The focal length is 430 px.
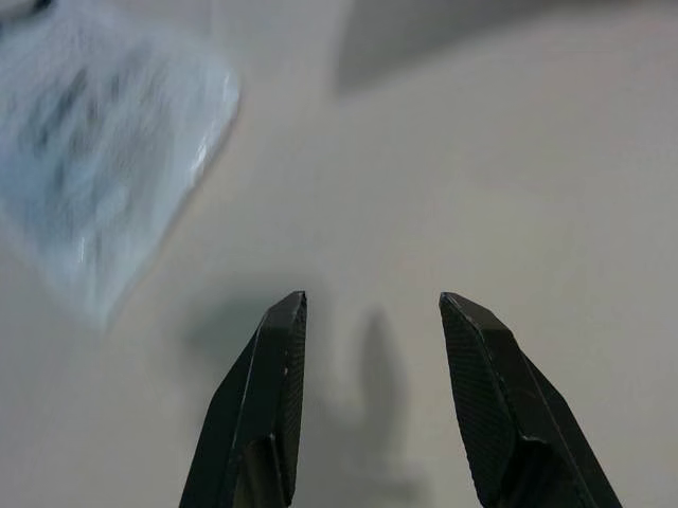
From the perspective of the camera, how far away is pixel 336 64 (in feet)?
0.815

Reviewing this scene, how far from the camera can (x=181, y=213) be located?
242 millimetres

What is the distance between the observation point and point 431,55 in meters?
0.230

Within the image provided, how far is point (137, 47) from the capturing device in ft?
1.028

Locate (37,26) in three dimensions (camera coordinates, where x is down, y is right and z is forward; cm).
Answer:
(-19.1, -25.8, 37.0)

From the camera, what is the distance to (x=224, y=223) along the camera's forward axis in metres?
0.233

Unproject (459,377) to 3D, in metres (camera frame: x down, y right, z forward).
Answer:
(0.028, 0.026, 0.094)

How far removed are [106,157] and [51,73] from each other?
12.2 cm

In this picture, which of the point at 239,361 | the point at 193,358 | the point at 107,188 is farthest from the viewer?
the point at 107,188

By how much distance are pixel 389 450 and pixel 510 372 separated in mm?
113

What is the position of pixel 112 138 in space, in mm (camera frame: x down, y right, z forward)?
(-73, -148, 281)

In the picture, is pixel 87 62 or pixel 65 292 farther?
pixel 87 62

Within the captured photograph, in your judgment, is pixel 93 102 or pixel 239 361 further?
pixel 93 102

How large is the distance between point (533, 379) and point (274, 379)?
0.146ft

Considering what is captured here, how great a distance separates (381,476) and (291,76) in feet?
0.707

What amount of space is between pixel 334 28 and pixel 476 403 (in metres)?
0.243

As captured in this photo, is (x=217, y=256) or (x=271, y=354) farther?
(x=217, y=256)

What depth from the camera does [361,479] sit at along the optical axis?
0.561 ft

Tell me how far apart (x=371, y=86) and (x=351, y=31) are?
0.046m

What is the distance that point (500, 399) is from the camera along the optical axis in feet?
0.234

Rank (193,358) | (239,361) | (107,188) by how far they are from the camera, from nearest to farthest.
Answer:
(239,361)
(193,358)
(107,188)

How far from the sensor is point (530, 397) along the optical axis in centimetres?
7.1

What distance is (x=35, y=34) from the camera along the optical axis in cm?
36.5
